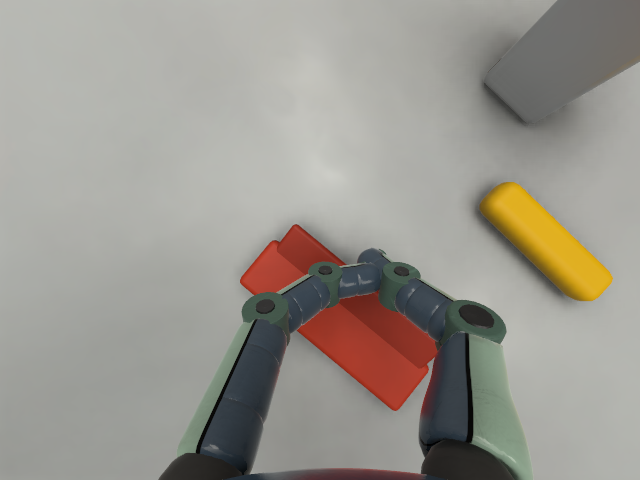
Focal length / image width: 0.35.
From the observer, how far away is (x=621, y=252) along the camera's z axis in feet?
0.416

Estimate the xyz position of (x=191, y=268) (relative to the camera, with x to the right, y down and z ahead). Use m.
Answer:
(-0.066, 0.015, 0.125)

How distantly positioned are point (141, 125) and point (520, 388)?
23.8 cm

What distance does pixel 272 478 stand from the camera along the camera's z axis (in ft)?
0.097

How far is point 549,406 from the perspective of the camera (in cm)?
12.4

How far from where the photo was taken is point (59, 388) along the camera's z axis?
12.2 centimetres

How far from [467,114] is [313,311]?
0.436ft

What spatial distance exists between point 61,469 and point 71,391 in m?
0.038

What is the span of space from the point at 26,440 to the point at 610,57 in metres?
0.303

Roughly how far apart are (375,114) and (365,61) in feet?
0.096

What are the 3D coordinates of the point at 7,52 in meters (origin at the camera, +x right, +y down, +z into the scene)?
(-0.165, -0.099, 0.128)

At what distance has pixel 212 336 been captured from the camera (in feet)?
0.407

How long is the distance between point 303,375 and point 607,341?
15.7 cm

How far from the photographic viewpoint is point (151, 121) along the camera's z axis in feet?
0.418

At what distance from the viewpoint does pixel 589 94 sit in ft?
0.425

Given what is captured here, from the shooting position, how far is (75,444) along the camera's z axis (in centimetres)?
12.2

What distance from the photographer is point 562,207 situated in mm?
127

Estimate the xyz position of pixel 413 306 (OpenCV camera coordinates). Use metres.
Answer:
(0.026, 0.018, 0.067)
